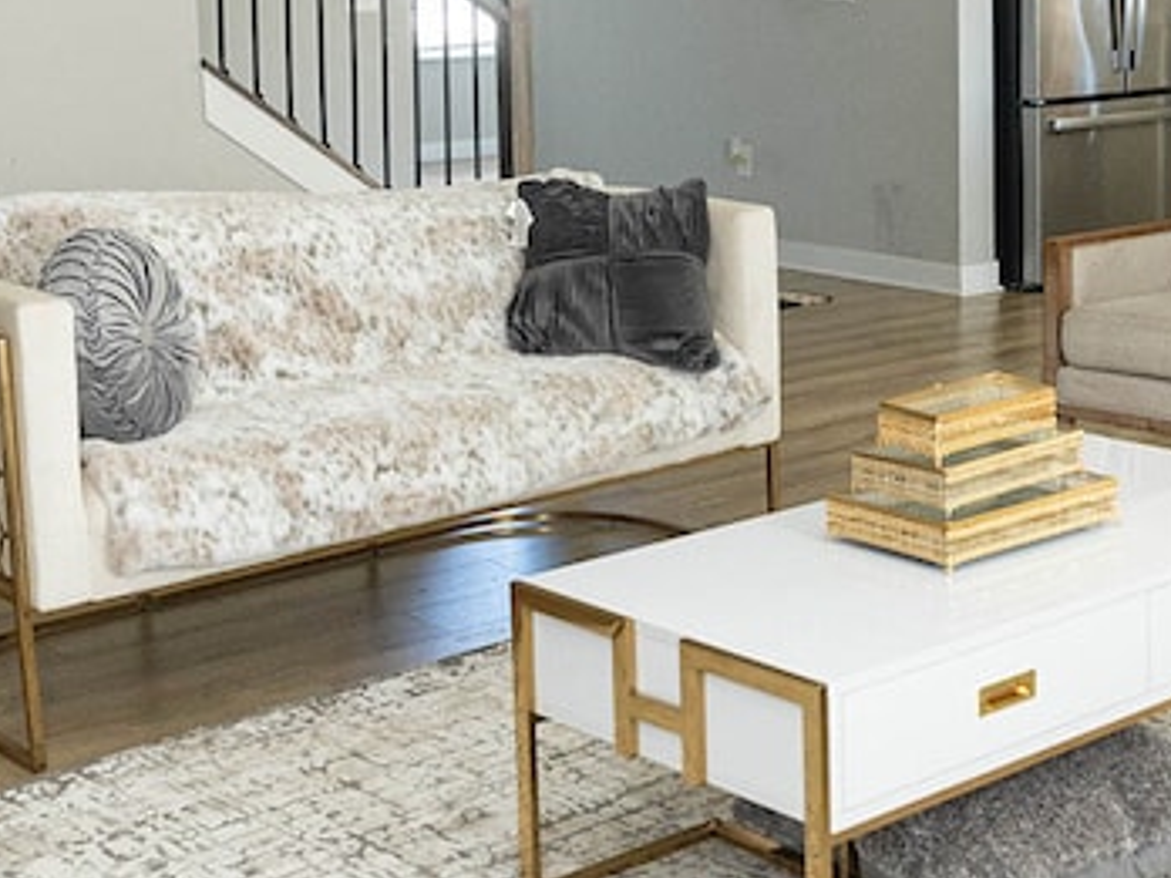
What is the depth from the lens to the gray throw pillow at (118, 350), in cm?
387.3
